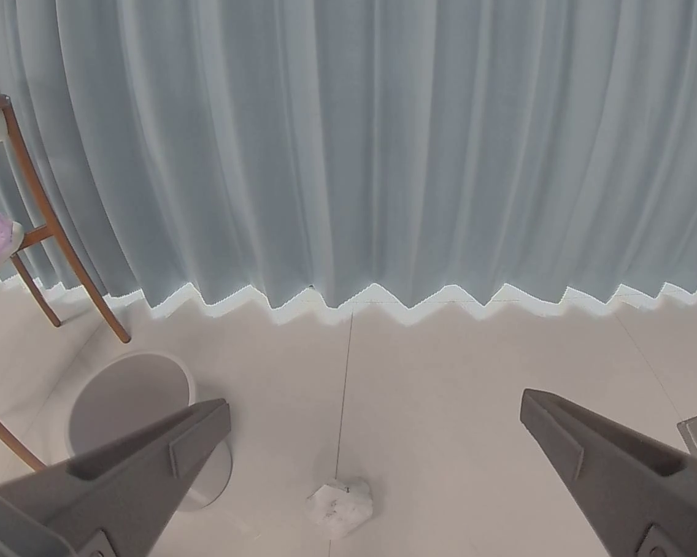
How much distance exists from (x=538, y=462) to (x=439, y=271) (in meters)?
0.49

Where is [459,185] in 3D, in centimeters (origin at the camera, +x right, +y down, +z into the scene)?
(24.2, -20.2, 65.2)

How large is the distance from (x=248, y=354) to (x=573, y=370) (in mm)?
760

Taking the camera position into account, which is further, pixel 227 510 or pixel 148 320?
pixel 148 320

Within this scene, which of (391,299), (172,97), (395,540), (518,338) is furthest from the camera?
(391,299)

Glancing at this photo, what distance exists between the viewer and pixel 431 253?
2.414ft

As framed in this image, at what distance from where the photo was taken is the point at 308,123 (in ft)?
1.88

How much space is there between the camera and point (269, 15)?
18.96 inches

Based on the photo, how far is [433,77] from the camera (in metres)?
0.48

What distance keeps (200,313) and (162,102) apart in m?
0.57

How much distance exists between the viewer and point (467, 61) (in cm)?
47.6

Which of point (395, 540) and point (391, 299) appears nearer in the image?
point (395, 540)

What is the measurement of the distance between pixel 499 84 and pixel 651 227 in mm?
564

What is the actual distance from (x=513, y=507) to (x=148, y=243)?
3.358 feet

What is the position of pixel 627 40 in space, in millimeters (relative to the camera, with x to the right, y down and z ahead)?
(529, -446, 369)

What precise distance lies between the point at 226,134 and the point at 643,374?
1071mm

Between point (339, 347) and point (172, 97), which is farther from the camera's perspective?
point (339, 347)

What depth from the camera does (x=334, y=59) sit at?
1.630 feet

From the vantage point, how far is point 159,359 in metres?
0.52

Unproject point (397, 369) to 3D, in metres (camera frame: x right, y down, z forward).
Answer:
(0.106, 0.201, 0.688)

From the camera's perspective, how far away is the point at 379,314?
2.709ft

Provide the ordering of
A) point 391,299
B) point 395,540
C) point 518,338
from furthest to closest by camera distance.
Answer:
1. point 391,299
2. point 518,338
3. point 395,540

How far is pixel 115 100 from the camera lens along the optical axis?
57.3cm
